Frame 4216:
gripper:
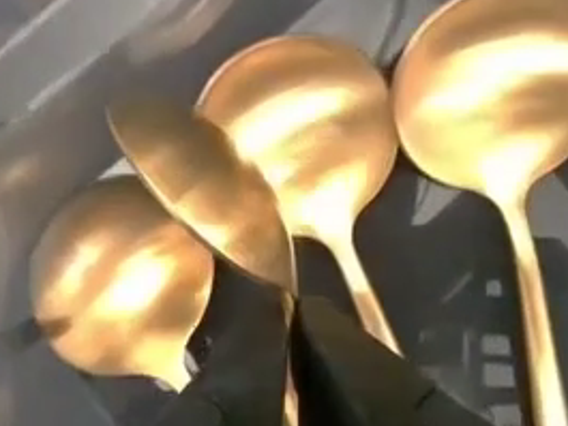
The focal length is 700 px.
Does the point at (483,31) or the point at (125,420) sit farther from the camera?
The point at (125,420).

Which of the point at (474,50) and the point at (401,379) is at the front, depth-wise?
The point at (401,379).

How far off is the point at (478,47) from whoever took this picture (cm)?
12.7 centimetres.

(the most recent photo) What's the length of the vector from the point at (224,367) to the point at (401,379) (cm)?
2.0 centimetres.

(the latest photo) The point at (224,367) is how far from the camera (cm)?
7.9 centimetres.

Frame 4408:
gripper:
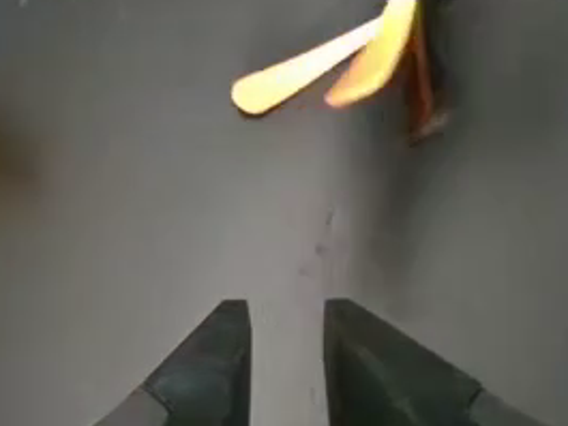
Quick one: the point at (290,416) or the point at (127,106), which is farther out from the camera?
The point at (127,106).

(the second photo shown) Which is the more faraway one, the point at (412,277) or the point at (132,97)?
The point at (132,97).

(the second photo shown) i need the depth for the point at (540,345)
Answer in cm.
24.0 centimetres.

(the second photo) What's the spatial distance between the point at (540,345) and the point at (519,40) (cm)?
12.4 centimetres.

